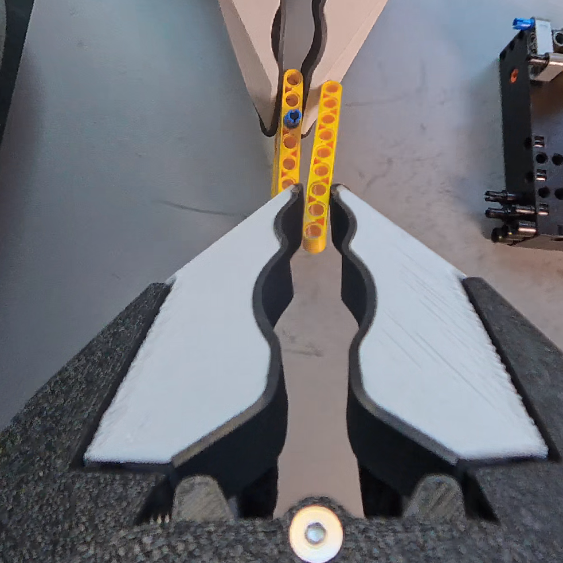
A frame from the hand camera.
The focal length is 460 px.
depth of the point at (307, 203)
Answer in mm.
142mm
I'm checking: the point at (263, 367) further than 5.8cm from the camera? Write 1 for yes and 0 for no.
1
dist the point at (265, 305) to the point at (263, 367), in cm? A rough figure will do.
2cm
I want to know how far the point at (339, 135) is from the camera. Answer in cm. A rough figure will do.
21cm
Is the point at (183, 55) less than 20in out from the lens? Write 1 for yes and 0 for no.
1
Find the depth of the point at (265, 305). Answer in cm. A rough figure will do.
10cm
